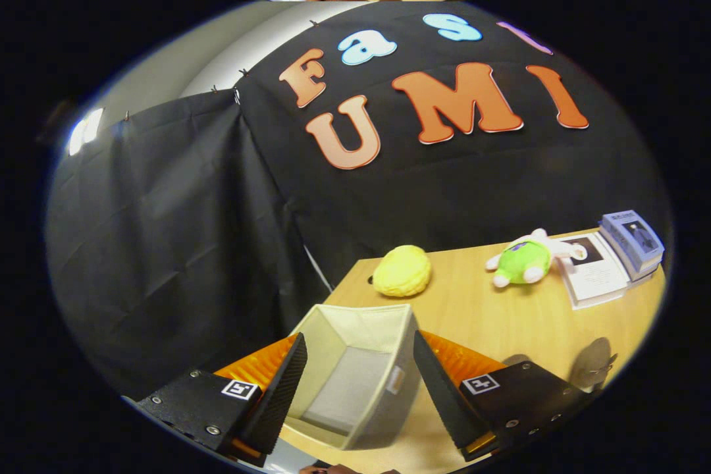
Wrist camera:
Set the gripper width for the yellow plush: how wide is it, in millimetres? Tell me briefly.
Answer: Somewhere near 143 mm.
Please identify which of the yellow plush and the green toy is nearest the camera. Tell me briefly.
Answer: The green toy sits closer.
